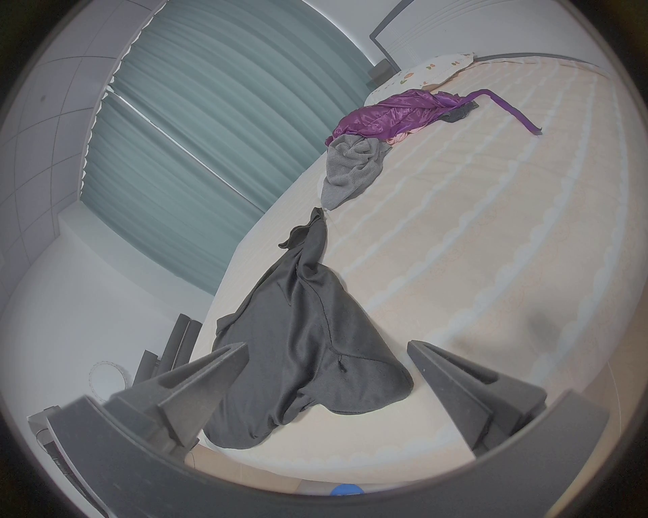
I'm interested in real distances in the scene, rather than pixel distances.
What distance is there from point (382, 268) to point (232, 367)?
0.201 metres

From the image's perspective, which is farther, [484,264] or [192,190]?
[192,190]

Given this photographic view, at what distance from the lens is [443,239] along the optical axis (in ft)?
0.588

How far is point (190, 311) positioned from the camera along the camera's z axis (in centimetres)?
196.8

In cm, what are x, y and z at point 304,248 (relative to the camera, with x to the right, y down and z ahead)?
(-4.1, -2.4, 38.0)

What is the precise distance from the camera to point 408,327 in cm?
15.8

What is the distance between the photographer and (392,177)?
1.059 ft

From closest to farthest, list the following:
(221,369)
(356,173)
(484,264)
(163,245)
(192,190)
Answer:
(221,369) < (484,264) < (356,173) < (192,190) < (163,245)

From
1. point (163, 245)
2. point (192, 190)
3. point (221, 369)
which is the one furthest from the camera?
point (163, 245)

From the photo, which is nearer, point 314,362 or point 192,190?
point 314,362

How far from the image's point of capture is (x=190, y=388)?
45 mm

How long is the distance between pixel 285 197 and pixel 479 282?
1.138m

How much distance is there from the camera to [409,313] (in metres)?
0.165

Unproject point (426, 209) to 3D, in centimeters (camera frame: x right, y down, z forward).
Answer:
(14.5, -7.0, 22.0)

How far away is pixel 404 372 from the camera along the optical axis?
0.130 m

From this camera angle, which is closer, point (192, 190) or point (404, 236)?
point (404, 236)

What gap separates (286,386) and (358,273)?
18.1 cm

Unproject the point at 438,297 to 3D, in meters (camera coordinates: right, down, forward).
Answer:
(0.113, 0.038, 0.151)

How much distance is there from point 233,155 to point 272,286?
1.522 metres

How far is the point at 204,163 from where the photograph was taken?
1.317 m

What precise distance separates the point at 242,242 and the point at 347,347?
1400 millimetres

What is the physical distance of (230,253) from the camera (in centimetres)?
195.8

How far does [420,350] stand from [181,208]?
222.7 centimetres
